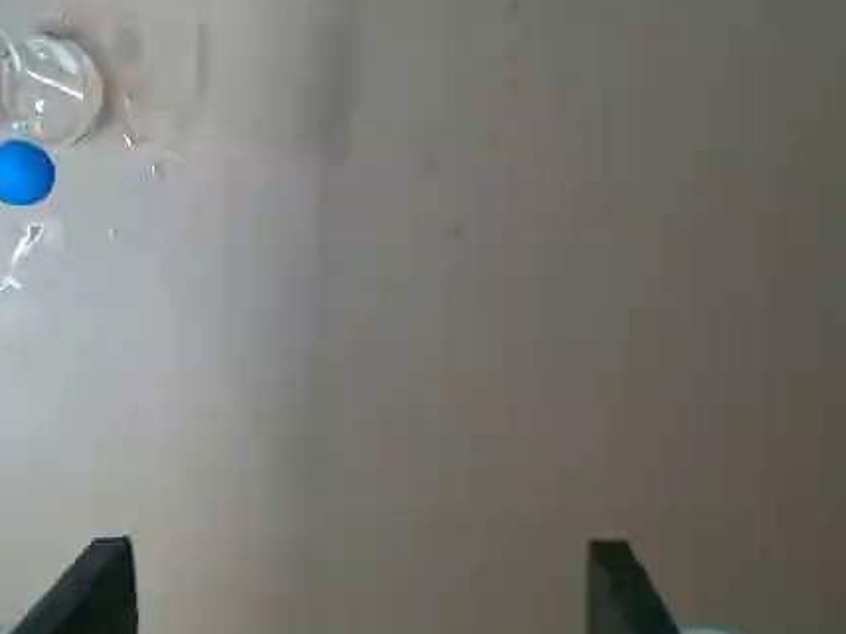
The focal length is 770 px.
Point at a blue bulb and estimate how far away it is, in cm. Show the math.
Pixel: (18, 172)
Endpoints: (18, 141), (18, 204)
Apparent span = 204 - 141 = 63 px
Real span ≈ 3.2 cm
Depth = focal length × real span / apparent span = 770 × 3.2 / 63 = 39.1 cm
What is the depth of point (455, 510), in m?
0.626
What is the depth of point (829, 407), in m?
0.600
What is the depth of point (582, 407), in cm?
60.7
